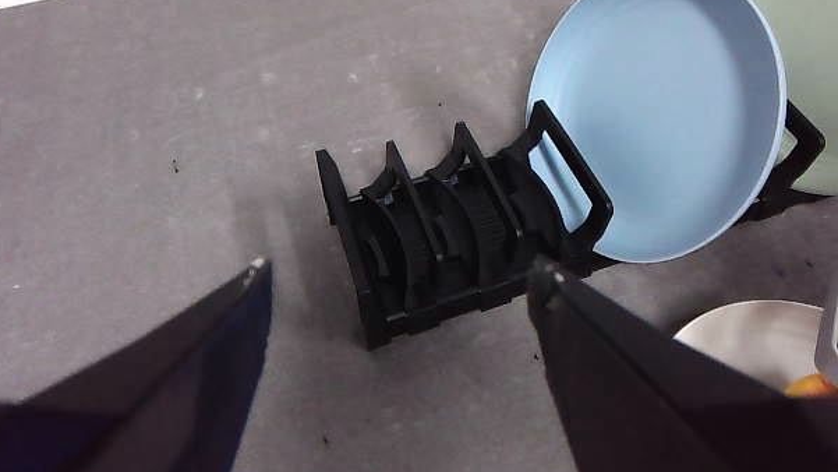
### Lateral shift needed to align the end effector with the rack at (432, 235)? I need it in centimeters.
2.0 centimeters to the right

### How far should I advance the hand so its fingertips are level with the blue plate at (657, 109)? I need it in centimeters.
30.8 centimeters

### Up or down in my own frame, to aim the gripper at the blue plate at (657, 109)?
down

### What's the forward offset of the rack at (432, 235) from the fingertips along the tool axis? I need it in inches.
9.8 inches

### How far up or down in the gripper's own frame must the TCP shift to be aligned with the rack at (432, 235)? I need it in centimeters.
12.1 centimeters down

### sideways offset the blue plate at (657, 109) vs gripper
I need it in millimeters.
177 millimeters to the right

